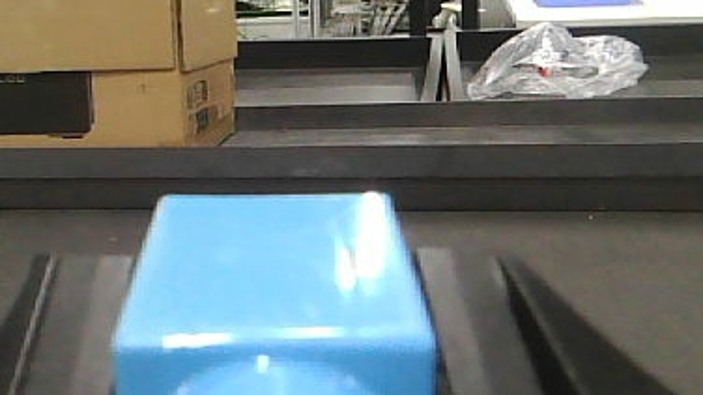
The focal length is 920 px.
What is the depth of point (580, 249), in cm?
86.9
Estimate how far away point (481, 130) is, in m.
1.190
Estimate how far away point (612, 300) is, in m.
0.775
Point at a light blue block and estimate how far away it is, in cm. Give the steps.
Pixel: (275, 339)
Endpoints: (116, 372), (434, 372)
Size in the image = 434 - 116 = 318 px
Actual size: about 2.9 cm
Depth = focal length * actual size / size in the image = 920 * 2.9 / 318 = 8.4 cm
